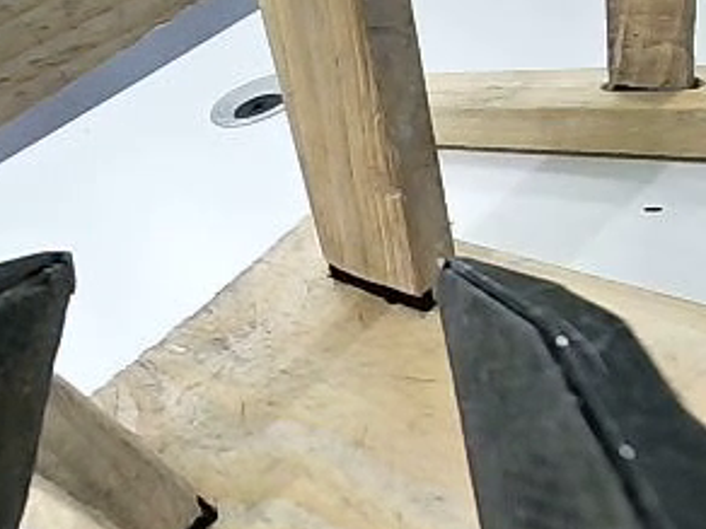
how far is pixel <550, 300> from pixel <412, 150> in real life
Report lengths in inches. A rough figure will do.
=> 4in
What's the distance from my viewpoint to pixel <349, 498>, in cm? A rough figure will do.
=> 16cm
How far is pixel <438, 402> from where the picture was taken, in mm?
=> 174mm
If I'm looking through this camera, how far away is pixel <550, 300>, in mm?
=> 80mm
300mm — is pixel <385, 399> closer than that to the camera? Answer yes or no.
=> Yes
